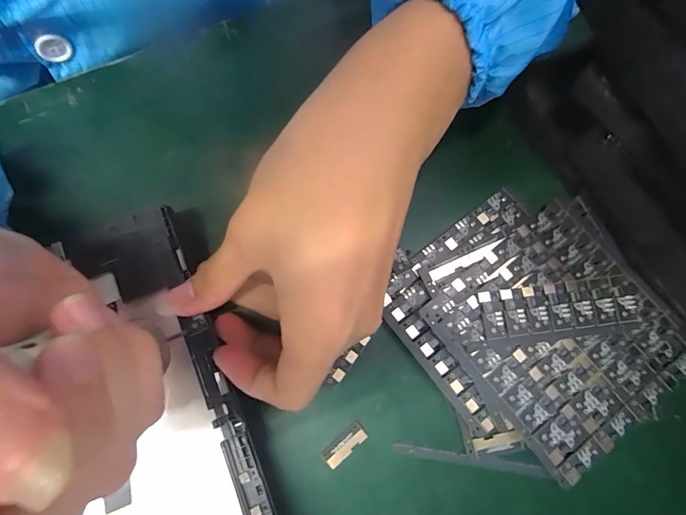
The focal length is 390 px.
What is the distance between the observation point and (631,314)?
21.7cm

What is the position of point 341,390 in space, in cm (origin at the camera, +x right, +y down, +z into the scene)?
(-0.1, 7.4, 21.5)

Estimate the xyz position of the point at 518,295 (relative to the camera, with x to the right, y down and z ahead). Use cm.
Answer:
(9.6, 2.1, 21.7)

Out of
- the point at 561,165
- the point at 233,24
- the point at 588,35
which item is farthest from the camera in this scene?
the point at 233,24

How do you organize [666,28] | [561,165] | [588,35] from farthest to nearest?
[561,165], [588,35], [666,28]

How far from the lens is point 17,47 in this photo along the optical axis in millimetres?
229

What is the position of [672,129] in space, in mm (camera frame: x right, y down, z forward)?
(134, -52, 164)

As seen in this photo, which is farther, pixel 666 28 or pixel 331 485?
pixel 331 485

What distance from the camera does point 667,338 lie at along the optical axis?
0.221 m

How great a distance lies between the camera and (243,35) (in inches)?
10.27

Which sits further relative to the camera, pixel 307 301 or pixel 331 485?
pixel 331 485

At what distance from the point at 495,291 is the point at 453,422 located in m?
0.075

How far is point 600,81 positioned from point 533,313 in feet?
0.385

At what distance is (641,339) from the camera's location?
218mm

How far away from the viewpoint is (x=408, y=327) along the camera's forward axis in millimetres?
218

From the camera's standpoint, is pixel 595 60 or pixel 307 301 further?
pixel 595 60

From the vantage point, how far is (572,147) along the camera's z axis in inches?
8.63

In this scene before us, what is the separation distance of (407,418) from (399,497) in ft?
0.130

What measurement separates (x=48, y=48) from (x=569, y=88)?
0.309m

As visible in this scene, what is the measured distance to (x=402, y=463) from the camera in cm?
20.9

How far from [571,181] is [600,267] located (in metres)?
0.052

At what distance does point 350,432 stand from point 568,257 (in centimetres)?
15.7

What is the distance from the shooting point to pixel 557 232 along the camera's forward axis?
22.8cm
